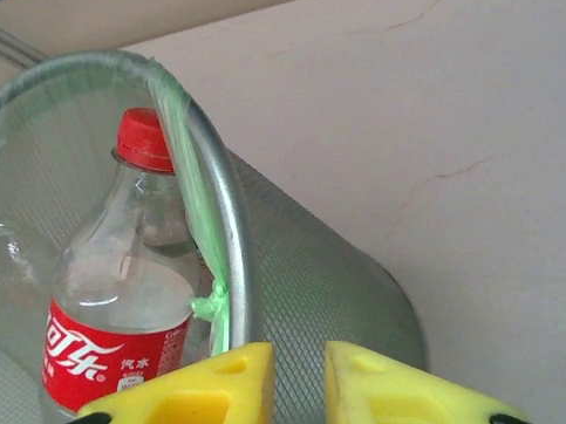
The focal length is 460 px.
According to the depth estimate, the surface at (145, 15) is 648 mm from the camera.
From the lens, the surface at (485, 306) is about 344 mm away.
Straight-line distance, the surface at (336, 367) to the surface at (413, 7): 453 mm.
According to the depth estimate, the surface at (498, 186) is 362 mm from the camera.
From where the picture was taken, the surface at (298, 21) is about 524 mm away.
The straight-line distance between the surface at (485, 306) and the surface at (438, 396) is 306 mm.
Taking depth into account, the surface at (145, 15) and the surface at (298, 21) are 252 mm apart.
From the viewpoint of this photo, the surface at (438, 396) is 69 mm away.
